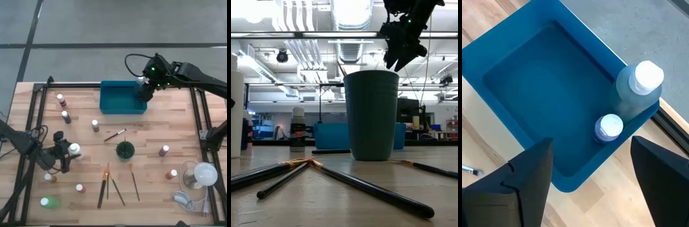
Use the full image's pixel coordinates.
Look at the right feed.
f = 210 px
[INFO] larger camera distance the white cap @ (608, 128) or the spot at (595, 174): The spot at (595, 174).
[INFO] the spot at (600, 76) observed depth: 36 cm.
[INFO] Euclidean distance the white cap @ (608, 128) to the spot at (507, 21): 22 cm.
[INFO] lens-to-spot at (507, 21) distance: 31 cm.
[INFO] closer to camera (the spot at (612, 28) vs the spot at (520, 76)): The spot at (520, 76).
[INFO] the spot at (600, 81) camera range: 36 cm.
